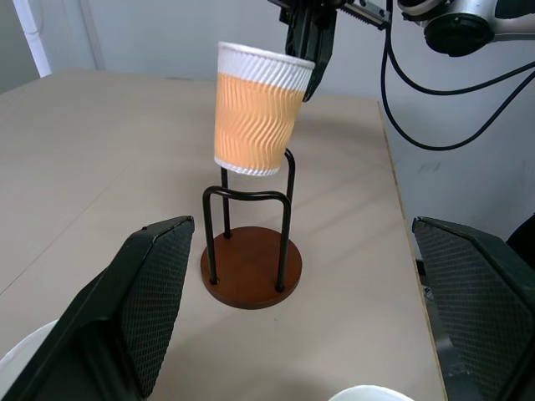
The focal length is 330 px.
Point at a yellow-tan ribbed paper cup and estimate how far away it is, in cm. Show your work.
Pixel: (262, 83)
Edges: (239, 172), (267, 51)
Size in pixels = √((267 - 239)² + (172 - 51)²) = 124 px
Real size ≈ 9.2 cm
Distance from the camera = focal length × real size / size in pixels = 330 × 9.2 / 124 = 24.5 cm
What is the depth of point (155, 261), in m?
0.074
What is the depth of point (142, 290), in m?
0.067
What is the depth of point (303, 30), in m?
0.254
